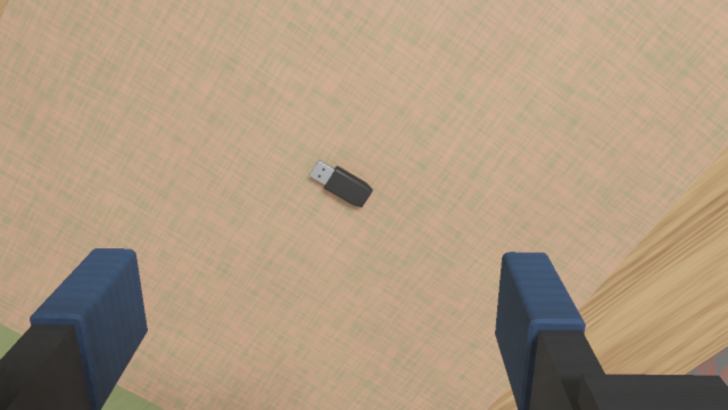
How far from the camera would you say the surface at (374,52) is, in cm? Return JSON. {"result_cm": 38.9}
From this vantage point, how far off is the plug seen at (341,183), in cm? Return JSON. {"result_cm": 40.9}
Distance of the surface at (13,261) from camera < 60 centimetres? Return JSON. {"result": true}
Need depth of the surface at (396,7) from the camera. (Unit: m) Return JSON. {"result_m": 0.379}
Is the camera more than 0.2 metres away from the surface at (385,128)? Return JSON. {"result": true}
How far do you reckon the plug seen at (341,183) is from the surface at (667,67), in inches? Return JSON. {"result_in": 8.4}
